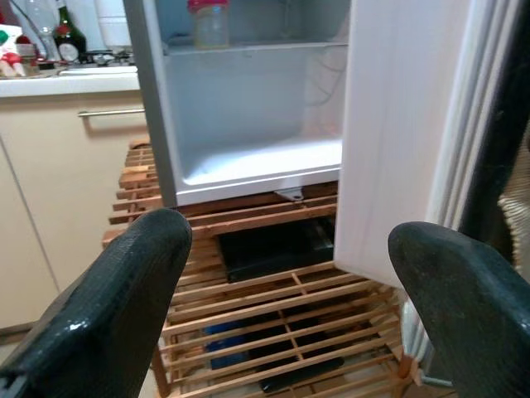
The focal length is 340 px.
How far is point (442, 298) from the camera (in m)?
0.077
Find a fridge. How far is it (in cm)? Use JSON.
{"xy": [368, 94], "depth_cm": 23.6}
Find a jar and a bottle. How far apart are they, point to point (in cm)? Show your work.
Jar: at (210, 12), depth ≈ 49.9 cm
Bottle: at (70, 41), depth ≈ 105.6 cm
Offset across the image ≈ 58.7 cm
Depth offset = 105.6 - 49.9 = 55.7 cm
Straight-line distance = √(offset across the image² + depth offset²) = √(58.7² + 55.7²) = 80.9 cm
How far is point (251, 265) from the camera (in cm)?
63.7
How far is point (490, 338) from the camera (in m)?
0.063
